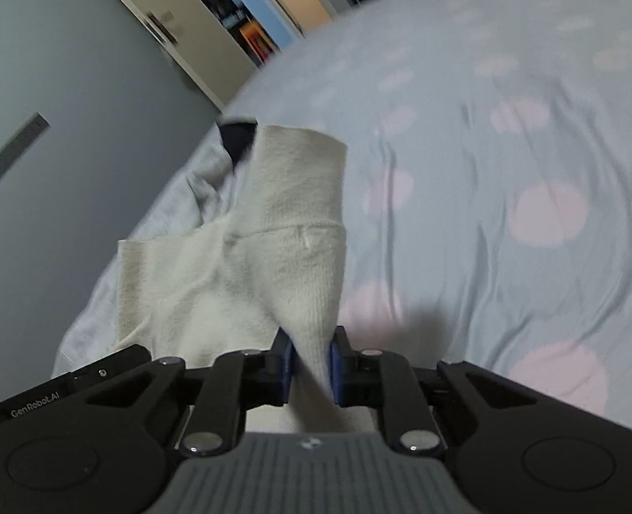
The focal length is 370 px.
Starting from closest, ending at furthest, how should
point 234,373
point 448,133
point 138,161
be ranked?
point 234,373 < point 448,133 < point 138,161

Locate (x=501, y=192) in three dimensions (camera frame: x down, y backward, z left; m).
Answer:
(-0.059, -0.312, -0.174)

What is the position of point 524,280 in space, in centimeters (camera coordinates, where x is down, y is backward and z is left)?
(1.9, -24.8, -15.8)

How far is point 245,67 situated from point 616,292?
9.046 ft

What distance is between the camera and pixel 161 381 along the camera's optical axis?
79mm

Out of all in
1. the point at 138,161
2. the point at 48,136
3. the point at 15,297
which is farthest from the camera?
the point at 138,161

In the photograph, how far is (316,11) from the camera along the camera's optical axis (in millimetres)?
3375

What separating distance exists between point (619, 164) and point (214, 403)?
0.367 meters

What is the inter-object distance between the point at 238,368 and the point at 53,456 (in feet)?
0.170

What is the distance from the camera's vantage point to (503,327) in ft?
0.778

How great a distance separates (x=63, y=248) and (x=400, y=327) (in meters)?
1.565

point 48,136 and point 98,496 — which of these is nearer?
point 98,496

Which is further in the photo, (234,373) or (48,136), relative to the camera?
(48,136)

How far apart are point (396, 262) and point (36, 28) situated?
6.690 feet

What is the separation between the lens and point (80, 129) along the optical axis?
1.434 meters

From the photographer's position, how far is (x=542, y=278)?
23.9 cm

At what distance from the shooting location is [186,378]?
0.285ft

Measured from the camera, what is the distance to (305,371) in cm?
12.7

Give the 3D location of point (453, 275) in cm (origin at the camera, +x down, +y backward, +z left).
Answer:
(1.6, -28.8, -11.2)

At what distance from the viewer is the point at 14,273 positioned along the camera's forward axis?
1.128 meters

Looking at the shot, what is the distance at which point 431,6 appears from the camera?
80.2 cm

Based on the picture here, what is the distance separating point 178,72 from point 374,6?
1.349 metres

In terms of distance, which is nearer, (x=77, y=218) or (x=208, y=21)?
(x=77, y=218)
